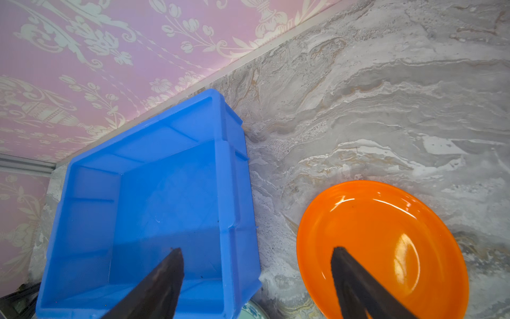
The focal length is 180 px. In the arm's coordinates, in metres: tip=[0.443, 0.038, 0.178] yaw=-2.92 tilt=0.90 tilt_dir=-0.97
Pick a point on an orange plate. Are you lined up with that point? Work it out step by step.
Orange plate: pixel (365, 216)
Going straight down, the gripper lands at: (304, 238)
Error right in the image ≈ 0.071 m
Error up in the image ≈ 0.023 m
Image right, in the arm's axes = (cos(yaw), sin(yaw)) = (cos(-2.92), sin(-2.92)) = (-0.976, -0.220)
Image up, in the arm's axes = (-sin(yaw), cos(yaw)) = (0.220, -0.976)
Move = error right × image right + error up × image up = 0.071 × (-0.976, -0.220) + 0.023 × (0.220, -0.976) = (-0.064, -0.038) m
Goal = tip + move = (0.443, 0.038) + (-0.064, -0.038) = (0.379, 0.000) m
Length of the move = √((-0.064)² + (-0.038)²) = 0.074 m
Lined up (within 0.02 m)? 0.074 ≥ 0.02, so no
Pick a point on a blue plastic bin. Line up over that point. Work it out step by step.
Blue plastic bin: pixel (156, 193)
Going straight down, the gripper lands at: (304, 238)
Error right in the image ≈ -0.290 m
Error up in the image ≈ 0.070 m
Image right, in the arm's axes = (cos(yaw), sin(yaw)) = (cos(-2.92), sin(-2.92)) = (-0.976, -0.220)
Image up, in the arm's axes = (-sin(yaw), cos(yaw)) = (0.220, -0.976)
Move = error right × image right + error up × image up = -0.290 × (-0.976, -0.220) + 0.070 × (0.220, -0.976) = (0.298, -0.005) m
Goal = tip + move = (0.443, 0.038) + (0.298, -0.005) = (0.741, 0.033) m
Length of the move = √(0.298² + (-0.005)²) = 0.298 m
Lined up before moving (within 0.02 m)? 0.298 ≥ 0.02, so no
